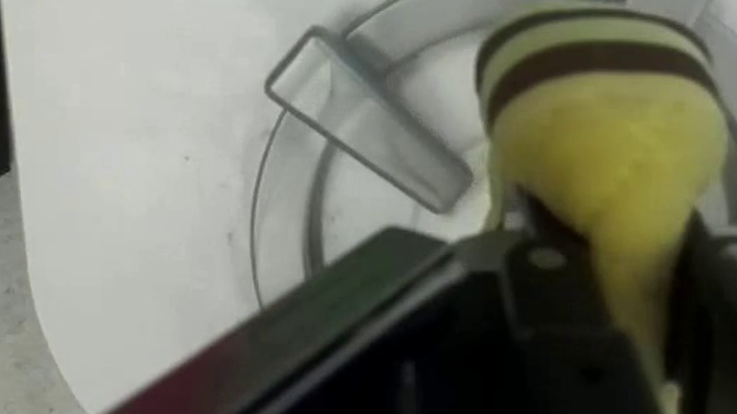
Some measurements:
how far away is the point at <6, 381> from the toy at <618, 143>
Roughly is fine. About 695mm
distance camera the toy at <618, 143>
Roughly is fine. About 144mm
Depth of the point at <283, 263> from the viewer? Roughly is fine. About 247mm
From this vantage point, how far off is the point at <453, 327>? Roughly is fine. About 117mm
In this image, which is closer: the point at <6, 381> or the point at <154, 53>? The point at <154, 53>
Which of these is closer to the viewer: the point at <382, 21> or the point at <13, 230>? The point at <382, 21>
